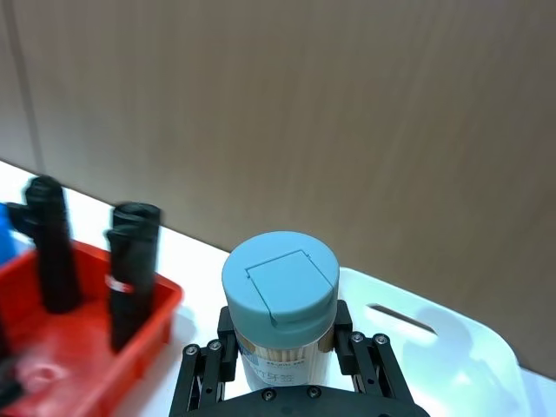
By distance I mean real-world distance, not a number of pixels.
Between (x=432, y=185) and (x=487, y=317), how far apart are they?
0.198m

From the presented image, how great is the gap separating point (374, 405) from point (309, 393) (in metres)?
0.021

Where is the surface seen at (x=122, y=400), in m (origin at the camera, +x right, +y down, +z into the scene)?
(-0.150, 0.187, 0.330)

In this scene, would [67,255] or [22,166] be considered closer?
[67,255]

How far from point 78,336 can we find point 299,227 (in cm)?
29.2

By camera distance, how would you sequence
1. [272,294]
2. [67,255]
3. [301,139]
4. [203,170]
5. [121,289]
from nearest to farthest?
[272,294], [121,289], [67,255], [301,139], [203,170]

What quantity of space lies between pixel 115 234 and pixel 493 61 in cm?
37.8

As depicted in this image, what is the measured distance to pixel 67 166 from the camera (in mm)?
578

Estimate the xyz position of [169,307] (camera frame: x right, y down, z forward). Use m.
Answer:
(-0.108, 0.100, 0.346)

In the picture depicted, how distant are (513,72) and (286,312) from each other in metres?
0.337

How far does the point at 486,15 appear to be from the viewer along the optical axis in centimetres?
30.2

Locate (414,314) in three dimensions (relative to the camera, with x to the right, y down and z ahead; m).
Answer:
(0.149, 0.113, 0.366)

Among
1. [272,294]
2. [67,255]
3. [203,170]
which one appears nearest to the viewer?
[272,294]

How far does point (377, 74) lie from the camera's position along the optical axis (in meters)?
0.354

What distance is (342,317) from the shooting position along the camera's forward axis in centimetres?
14.5

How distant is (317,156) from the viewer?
1.375 feet

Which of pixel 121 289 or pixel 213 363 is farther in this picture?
pixel 121 289

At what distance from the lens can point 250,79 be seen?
0.404 meters

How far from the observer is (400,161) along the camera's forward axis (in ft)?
1.267

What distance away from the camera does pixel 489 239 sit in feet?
1.281

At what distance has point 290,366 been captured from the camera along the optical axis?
0.128 m

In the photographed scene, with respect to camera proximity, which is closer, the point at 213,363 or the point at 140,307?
the point at 213,363

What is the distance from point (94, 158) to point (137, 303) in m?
0.317
